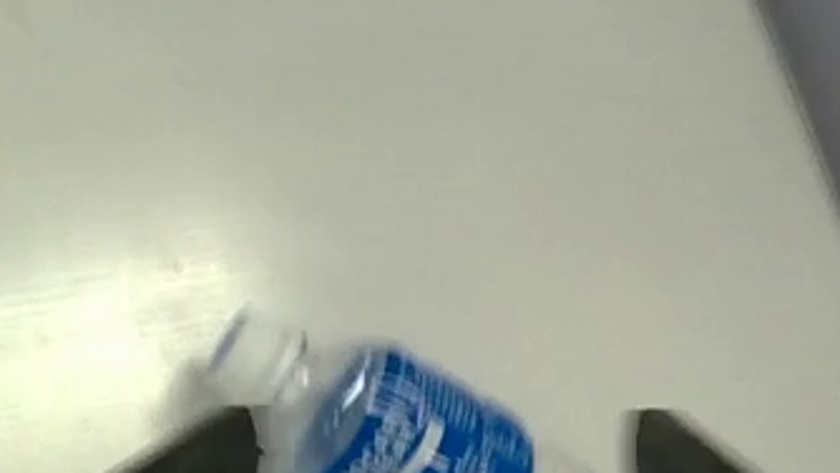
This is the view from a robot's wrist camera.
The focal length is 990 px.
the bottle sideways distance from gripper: left: 3.2 cm
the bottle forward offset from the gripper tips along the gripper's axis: 9.6 cm
